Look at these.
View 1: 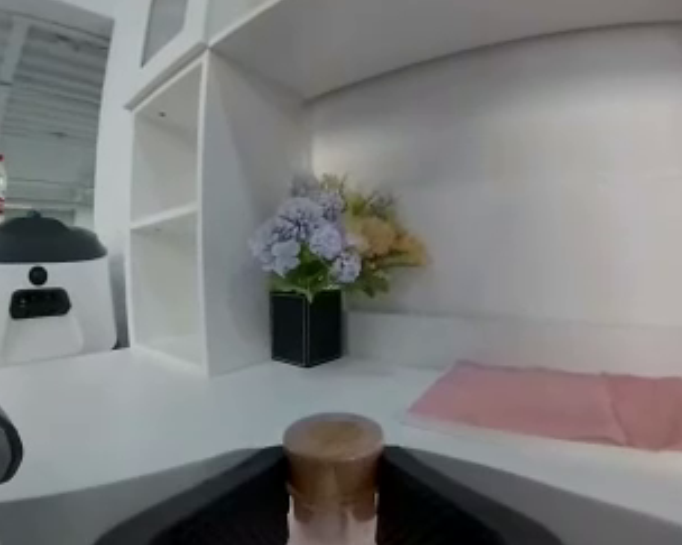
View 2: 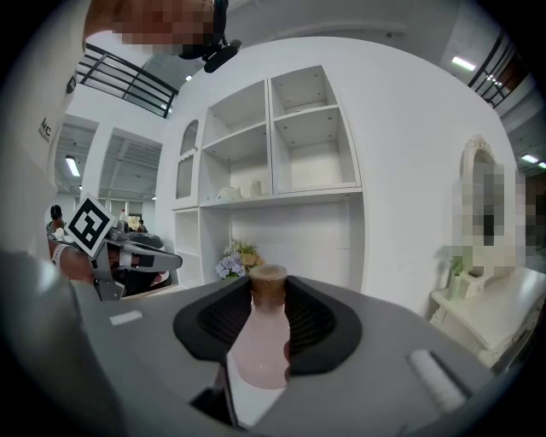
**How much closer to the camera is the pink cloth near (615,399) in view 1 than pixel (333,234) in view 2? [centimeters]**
30.5 centimeters

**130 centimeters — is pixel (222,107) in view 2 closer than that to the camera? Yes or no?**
yes

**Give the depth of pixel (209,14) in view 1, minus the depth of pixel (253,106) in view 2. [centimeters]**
-17.9 centimeters

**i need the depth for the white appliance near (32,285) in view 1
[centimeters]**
72.8 centimeters

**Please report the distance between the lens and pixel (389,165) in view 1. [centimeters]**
56.9 centimeters

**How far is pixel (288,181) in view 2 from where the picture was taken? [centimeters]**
58.8 centimeters

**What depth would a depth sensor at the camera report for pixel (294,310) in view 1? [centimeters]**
52.2 centimeters

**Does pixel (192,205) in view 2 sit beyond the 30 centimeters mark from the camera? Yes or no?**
yes

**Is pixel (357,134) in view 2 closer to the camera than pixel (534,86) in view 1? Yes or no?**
no

